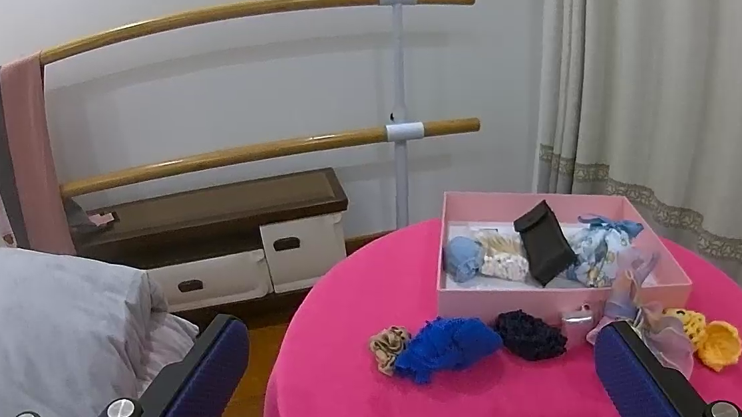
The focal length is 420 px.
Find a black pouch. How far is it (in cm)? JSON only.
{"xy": [544, 240], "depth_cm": 52.5}
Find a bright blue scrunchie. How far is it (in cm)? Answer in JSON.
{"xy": [448, 348], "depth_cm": 38.7}
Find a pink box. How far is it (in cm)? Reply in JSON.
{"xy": [561, 299], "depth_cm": 41.9}
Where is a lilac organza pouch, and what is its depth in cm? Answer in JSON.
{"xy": [650, 324], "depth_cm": 35.4}
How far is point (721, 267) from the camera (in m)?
1.066
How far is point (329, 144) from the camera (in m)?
1.361
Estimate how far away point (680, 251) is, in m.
0.548
